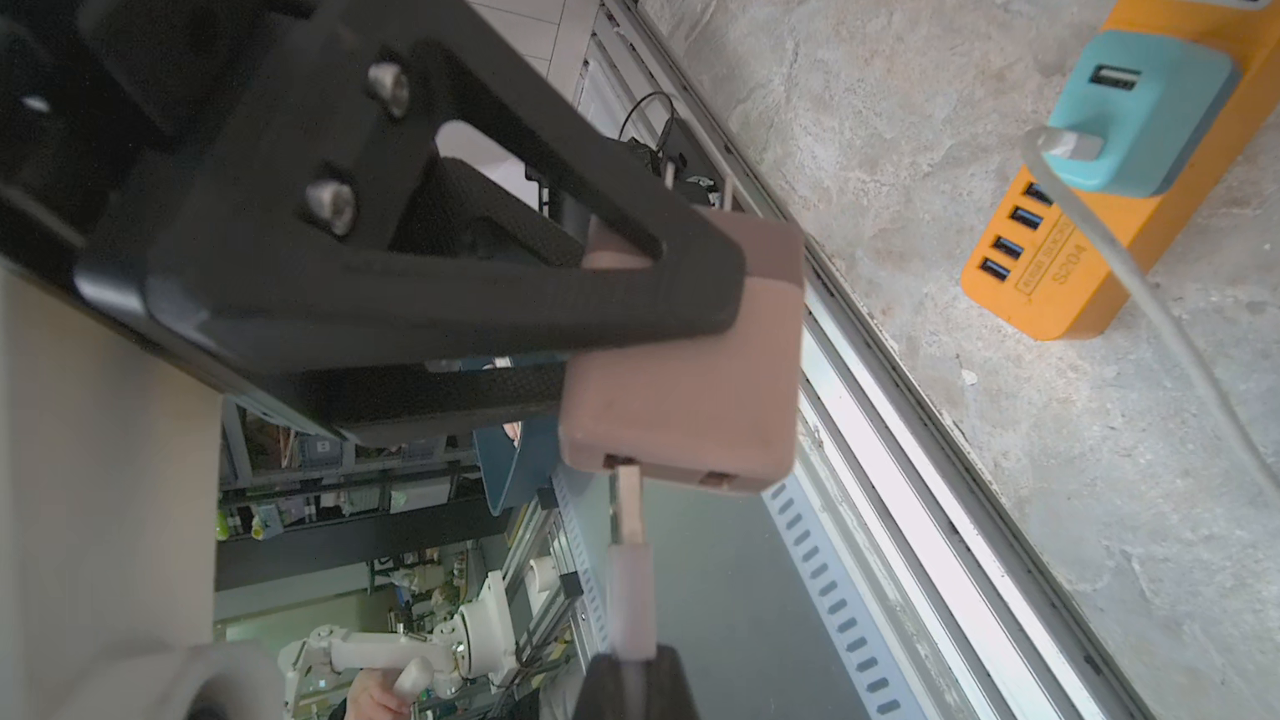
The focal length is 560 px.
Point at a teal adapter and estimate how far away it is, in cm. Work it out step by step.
Position in the image: (1137, 116)
Edges: (1068, 80), (1198, 144)
Size in the image = √((1198 − 1068)² + (144 − 80)²) = 145 px
True size ≈ 4.6 cm
Depth = focal length × true size / size in the image = 560 × 4.6 / 145 = 17.8 cm
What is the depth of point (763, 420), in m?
0.097
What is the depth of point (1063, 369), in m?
0.249
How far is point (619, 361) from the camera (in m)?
0.098
